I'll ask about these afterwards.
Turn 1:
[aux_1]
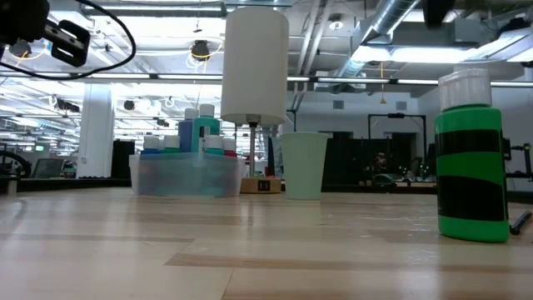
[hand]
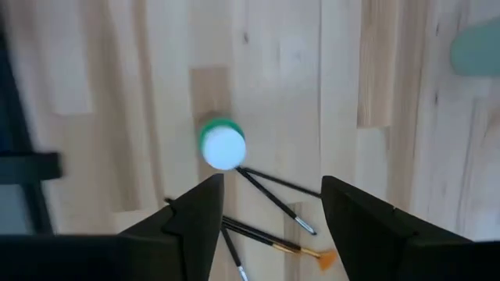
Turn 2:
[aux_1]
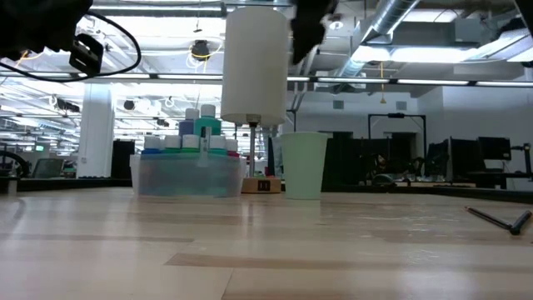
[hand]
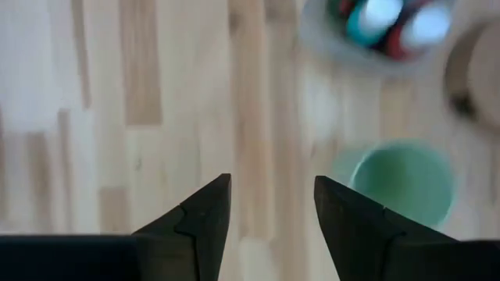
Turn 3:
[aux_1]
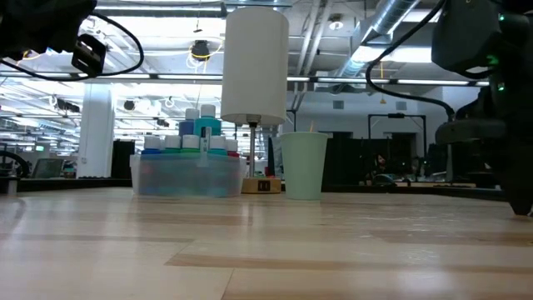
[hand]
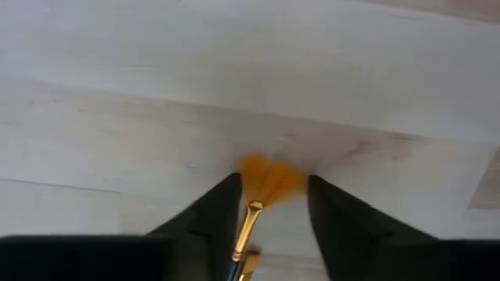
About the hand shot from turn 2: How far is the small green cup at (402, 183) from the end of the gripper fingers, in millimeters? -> about 164 mm
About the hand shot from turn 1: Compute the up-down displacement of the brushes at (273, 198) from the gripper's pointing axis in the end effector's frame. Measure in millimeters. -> down: 101 mm
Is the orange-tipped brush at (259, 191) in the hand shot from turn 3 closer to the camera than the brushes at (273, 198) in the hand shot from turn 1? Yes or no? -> yes
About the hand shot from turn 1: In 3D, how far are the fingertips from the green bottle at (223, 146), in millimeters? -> about 59 mm
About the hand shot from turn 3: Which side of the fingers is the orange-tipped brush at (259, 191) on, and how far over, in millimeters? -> left: 7 mm
